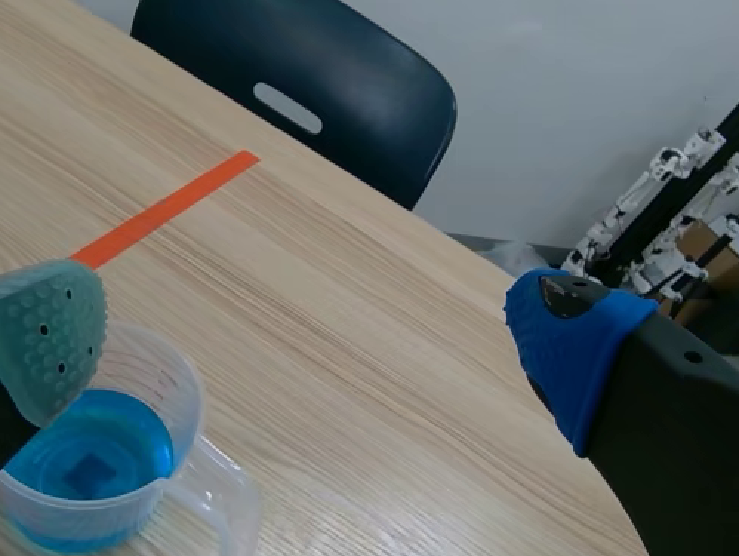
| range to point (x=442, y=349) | 48.1 cm |
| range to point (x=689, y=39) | 138.9 cm |
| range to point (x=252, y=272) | 45.7 cm |
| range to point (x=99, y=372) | 29.6 cm |
